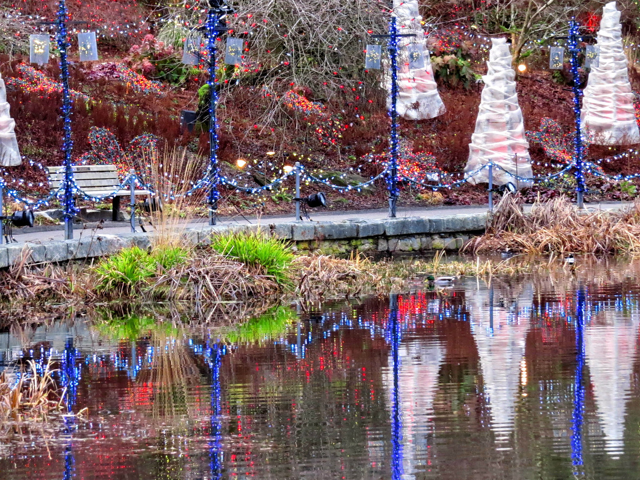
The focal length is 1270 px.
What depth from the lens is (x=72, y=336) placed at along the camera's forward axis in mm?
9799

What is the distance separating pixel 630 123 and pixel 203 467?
2041cm

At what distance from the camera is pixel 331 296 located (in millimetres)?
12338

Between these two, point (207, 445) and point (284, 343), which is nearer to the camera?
point (207, 445)

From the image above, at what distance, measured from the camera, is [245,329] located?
33.0ft

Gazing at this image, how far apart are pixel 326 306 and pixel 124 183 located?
19.3ft

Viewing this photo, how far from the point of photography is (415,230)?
17.0 m

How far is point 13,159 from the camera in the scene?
18.7m

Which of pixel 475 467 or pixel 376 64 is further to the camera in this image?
pixel 376 64

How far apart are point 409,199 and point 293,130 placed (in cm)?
261

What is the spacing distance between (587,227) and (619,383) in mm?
9101

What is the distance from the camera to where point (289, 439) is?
6.19 m

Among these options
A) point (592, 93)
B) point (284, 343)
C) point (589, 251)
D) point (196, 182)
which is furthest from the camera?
point (592, 93)

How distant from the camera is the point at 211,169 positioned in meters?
15.7

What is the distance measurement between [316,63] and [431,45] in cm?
445

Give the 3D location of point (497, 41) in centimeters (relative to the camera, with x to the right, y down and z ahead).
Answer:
(302, -337, 2160)

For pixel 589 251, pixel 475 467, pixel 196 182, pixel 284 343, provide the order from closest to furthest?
pixel 475 467 → pixel 284 343 → pixel 589 251 → pixel 196 182

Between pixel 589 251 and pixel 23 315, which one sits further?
pixel 589 251

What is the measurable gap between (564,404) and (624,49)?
2367 cm

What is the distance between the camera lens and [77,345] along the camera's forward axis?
9.32 m

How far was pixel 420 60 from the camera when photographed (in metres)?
17.8

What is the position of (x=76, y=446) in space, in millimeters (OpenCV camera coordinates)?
(-1171, 996, 6083)

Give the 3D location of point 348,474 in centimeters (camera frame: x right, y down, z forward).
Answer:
(12, 102, 553)
